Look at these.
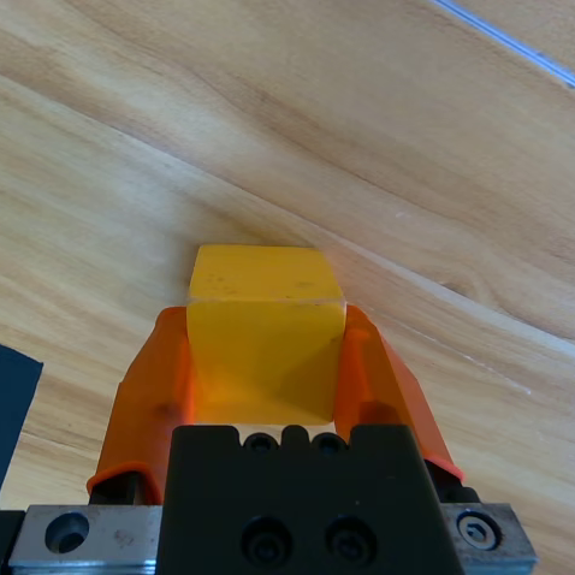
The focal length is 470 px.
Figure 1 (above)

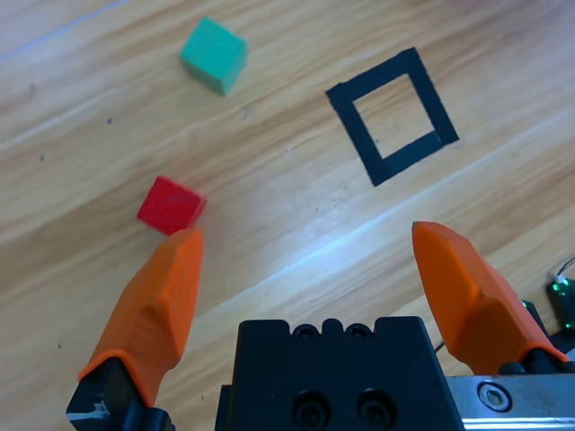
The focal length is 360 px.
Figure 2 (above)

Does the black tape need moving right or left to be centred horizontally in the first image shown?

right

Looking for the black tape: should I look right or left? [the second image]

right

